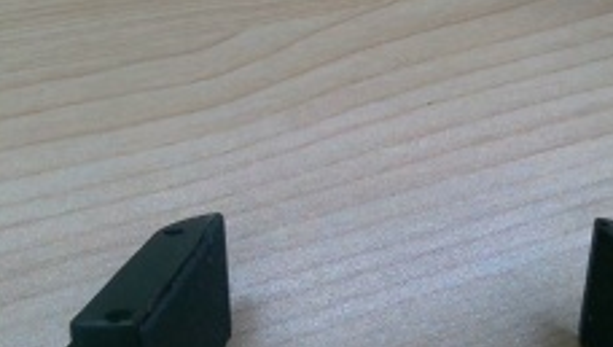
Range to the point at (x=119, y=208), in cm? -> 12.7
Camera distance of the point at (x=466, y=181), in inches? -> 5.0
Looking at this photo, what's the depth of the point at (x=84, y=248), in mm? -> 122
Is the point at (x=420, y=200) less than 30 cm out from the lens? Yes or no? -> Yes.
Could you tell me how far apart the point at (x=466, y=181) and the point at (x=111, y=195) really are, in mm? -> 77
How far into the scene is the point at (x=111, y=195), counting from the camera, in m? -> 0.129
